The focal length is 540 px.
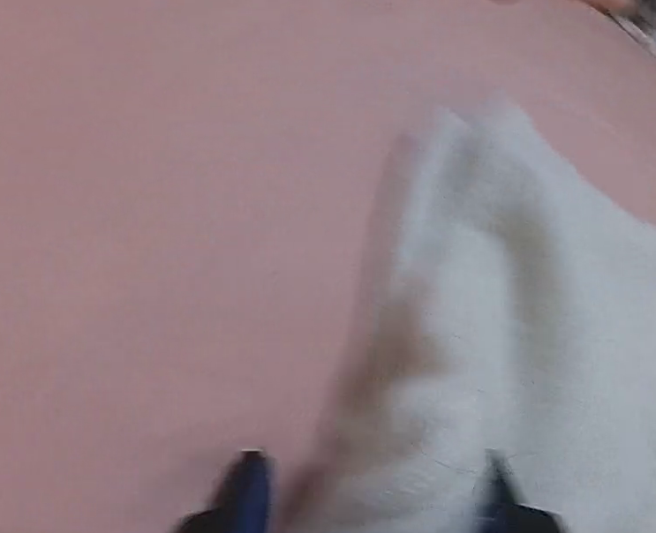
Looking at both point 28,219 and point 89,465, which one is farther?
point 28,219

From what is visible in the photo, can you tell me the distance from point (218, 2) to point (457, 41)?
209mm

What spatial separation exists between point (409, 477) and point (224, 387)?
0.172ft

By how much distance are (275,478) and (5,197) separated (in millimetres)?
112

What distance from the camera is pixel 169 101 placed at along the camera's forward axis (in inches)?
7.91

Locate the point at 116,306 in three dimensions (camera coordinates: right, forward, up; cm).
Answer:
(-5.6, 13.7, -1.0)

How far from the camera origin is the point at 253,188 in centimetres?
18.9

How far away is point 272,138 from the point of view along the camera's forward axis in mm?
212

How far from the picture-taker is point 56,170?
0.156 m

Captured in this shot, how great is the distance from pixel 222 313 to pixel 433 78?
0.242 metres

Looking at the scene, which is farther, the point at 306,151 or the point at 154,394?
the point at 306,151

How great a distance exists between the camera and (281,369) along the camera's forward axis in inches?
5.83

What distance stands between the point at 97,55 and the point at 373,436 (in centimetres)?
18.3

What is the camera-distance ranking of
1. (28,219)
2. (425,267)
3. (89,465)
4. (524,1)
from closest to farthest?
1. (89,465)
2. (28,219)
3. (425,267)
4. (524,1)

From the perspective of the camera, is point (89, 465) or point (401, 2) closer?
point (89, 465)

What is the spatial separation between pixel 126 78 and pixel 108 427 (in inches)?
5.57

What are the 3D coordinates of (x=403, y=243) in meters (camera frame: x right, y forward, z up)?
(0.028, 0.200, 0.009)

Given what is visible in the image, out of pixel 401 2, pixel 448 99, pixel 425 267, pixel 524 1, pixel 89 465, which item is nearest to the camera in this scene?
pixel 89 465

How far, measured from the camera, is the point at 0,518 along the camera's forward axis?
0.091m

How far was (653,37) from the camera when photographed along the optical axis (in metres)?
1.148

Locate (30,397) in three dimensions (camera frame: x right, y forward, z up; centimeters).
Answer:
(-7.0, 11.2, -2.9)

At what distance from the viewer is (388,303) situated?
179 millimetres

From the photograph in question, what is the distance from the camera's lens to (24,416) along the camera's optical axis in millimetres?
108
